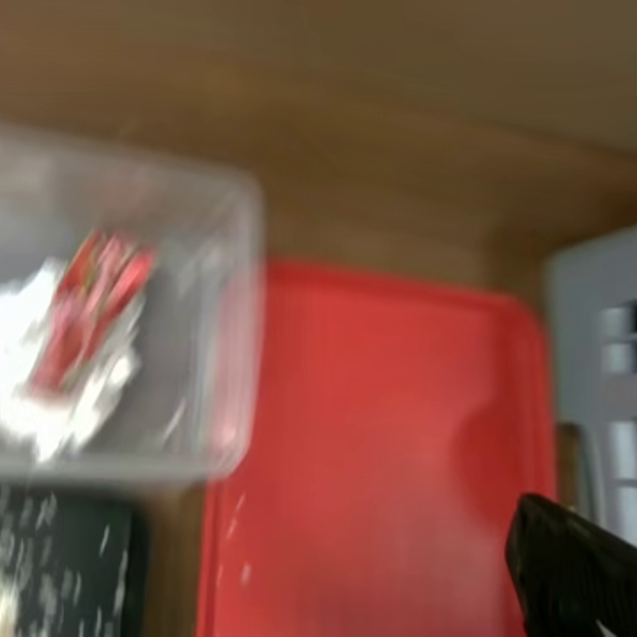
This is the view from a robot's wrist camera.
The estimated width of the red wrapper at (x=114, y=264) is 0.042 meters.
